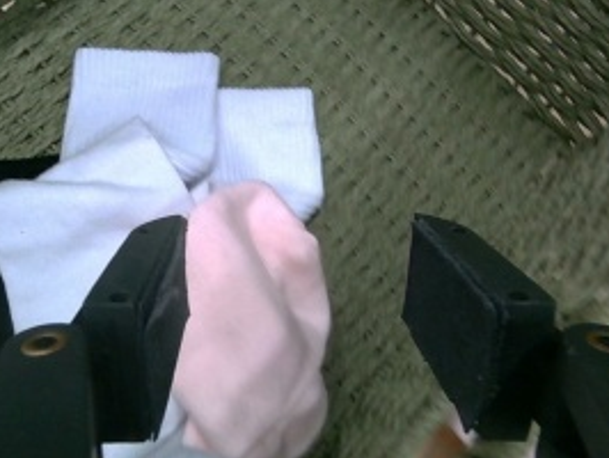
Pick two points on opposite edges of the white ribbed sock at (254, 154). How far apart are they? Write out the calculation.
True span ≈ 5.0 cm
Edge pixels: (218, 154), (319, 154)
Span in pixels = 319 - 218 = 101 px
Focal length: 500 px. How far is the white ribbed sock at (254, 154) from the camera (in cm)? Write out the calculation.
Depth = focal length × true span / span in pixels = 500 × 5.0 / 101 = 24.8 cm
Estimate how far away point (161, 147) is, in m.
0.207
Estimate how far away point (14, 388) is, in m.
0.060
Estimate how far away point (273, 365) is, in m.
0.180
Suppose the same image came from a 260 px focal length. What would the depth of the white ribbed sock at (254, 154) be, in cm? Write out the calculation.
Depth = focal length × true span / span in pixels = 260 × 5.0 / 101 = 12.9 cm
